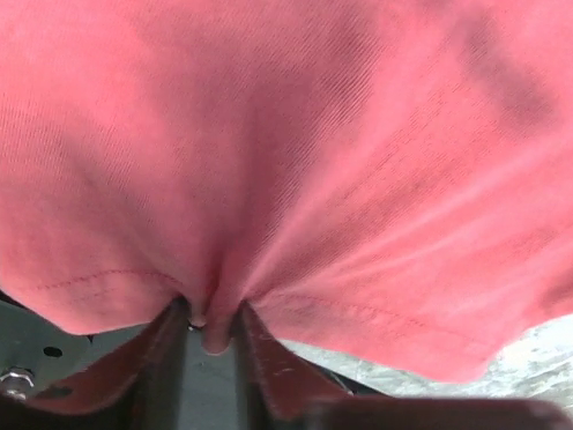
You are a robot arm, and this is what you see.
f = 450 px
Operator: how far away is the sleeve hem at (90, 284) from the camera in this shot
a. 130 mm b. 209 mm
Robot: a
